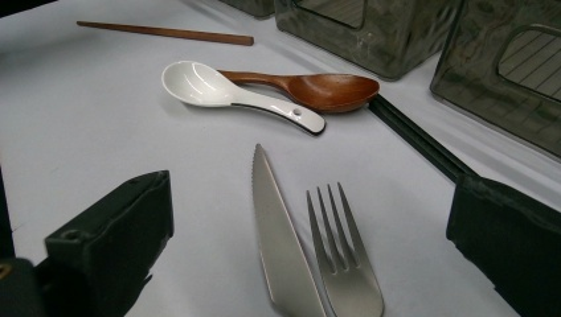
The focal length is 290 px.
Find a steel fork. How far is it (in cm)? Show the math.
Location: (347, 274)
Endpoints: (319, 262), (362, 247)
Apparent span = sqrt((362 - 319)**2 + (262 - 247)**2) = 46 px
Actual span ~ 2.3 cm
Distance = focal length * actual span / apparent span = 290 * 2.3 / 46 = 14.5 cm
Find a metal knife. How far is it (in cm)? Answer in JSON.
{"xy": [293, 291], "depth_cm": 12.9}
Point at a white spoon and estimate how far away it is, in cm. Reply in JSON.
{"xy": [195, 83], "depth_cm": 22.9}
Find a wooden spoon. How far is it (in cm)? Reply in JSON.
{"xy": [330, 93], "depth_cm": 20.1}
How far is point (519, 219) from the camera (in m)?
0.06
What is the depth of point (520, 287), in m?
0.06
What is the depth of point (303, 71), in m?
0.24
